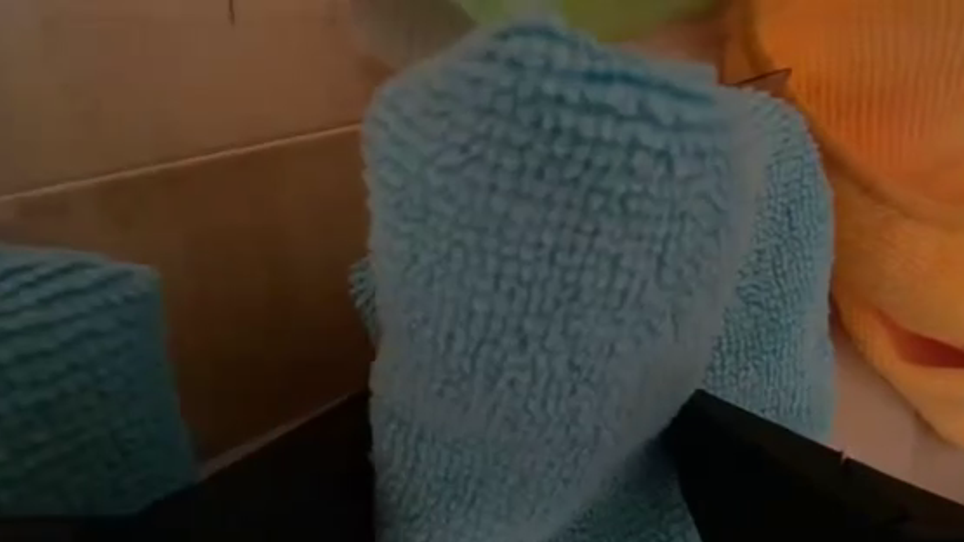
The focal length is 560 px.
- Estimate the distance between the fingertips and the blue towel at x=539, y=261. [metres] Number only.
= 0.05
